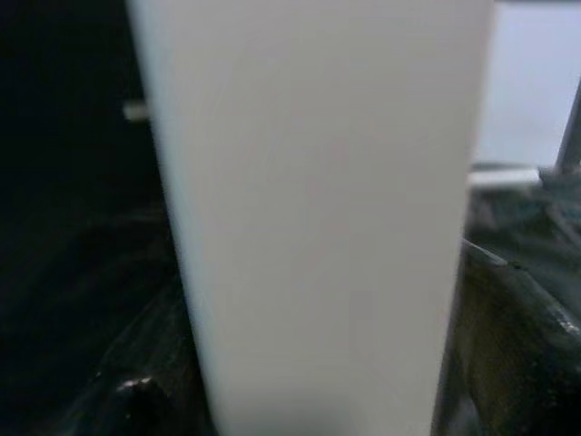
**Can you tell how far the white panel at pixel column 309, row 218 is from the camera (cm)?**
5.6 cm

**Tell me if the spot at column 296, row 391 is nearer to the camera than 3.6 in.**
yes

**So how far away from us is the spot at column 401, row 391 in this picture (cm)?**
6.6 cm

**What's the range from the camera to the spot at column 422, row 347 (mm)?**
65 mm

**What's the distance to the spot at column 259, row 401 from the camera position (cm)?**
6.5 cm

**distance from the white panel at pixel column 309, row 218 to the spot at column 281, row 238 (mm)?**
5 mm

